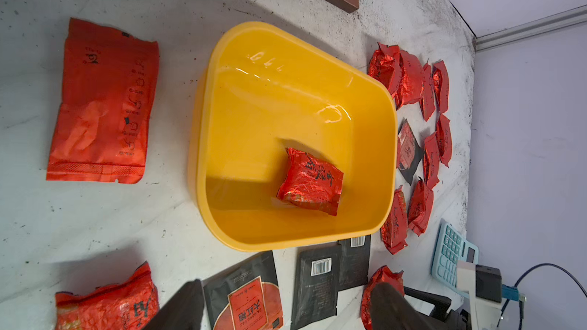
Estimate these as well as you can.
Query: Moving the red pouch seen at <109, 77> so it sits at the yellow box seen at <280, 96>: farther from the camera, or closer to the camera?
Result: Farther.
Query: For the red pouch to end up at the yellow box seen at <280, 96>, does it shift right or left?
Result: Right.
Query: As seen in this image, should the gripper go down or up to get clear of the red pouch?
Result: Down.
